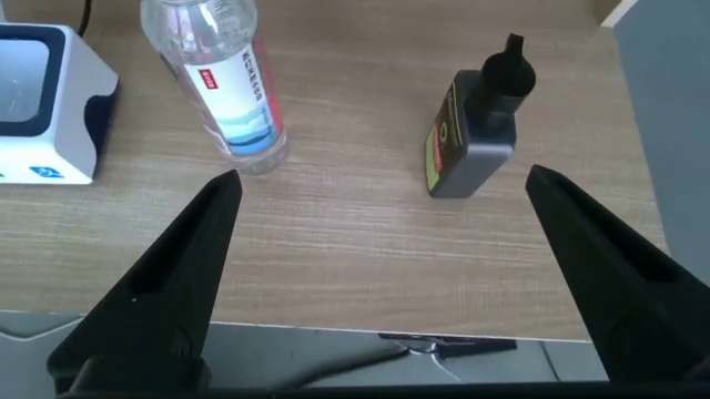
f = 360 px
Which one is more in the foreground, the small black bottle at [472, 140] or pixel [589, 82]? -> small black bottle at [472, 140]
Pixel [479, 289] — depth (inches)? -> 11.6
Which is the more faraway one, pixel [608, 106] or pixel [139, 147]? -> pixel [608, 106]
Give the depth of pixel [67, 193] relative to the camera. Report lengths in inches. -> 11.9
What's the range from the camera to pixel [558, 36] (inches)? -> 15.7
Under 20 in from the camera, pixel [448, 190]? -> Yep.
